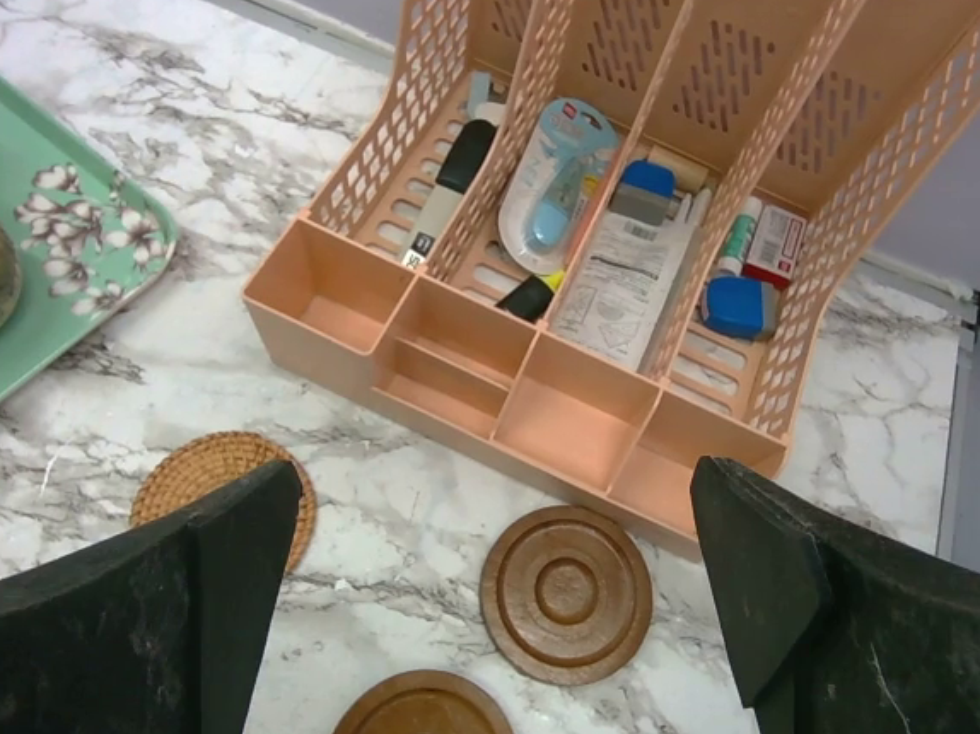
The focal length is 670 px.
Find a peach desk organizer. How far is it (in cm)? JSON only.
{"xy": [869, 50], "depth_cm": 43.5}
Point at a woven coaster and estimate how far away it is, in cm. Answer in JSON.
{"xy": [209, 461], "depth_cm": 42.1}
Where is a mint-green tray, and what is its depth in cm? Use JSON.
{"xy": [96, 239], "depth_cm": 47.0}
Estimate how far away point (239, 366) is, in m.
0.454
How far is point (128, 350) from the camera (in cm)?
44.6
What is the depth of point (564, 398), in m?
0.453
